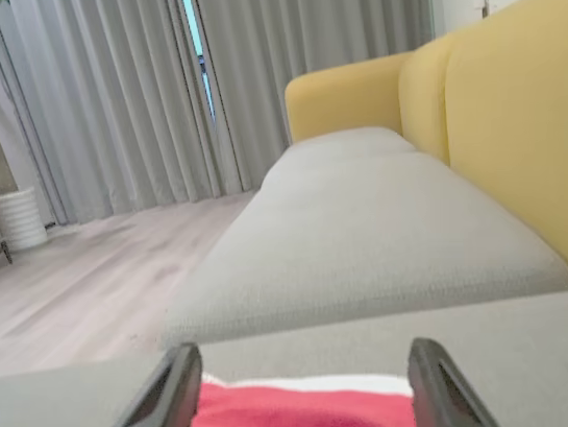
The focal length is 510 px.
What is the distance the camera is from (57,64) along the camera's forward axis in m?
3.956

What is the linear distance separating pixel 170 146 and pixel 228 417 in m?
3.858

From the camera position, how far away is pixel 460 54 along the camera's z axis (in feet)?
4.540

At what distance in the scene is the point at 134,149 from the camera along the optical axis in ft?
13.184

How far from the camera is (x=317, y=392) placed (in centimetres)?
27.5

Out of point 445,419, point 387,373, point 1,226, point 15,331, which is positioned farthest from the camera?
point 1,226

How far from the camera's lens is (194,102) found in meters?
3.897

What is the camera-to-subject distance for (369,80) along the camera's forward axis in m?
2.816

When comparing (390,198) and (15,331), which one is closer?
(390,198)

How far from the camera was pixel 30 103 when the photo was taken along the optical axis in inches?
158.56

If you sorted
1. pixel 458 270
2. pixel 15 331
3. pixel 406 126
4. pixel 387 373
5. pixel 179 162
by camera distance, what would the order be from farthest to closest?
pixel 179 162, pixel 406 126, pixel 15 331, pixel 458 270, pixel 387 373

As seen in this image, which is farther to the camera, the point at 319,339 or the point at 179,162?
the point at 179,162

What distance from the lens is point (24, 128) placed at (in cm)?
406.5

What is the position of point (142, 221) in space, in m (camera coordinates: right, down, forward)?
(-0.966, 0.064, 3.575)

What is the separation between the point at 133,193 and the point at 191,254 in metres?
1.833

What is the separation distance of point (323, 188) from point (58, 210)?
11.555 ft

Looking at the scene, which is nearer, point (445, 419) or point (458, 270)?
point (445, 419)

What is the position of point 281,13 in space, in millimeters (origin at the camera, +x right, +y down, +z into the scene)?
(-12, -1302, 3716)

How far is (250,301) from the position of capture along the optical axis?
66.3cm

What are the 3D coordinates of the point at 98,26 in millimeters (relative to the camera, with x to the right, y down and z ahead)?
(-1283, -1266, 3876)

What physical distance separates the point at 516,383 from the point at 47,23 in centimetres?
426.4

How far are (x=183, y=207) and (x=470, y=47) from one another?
2.767 m

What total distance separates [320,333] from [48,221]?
4181 millimetres
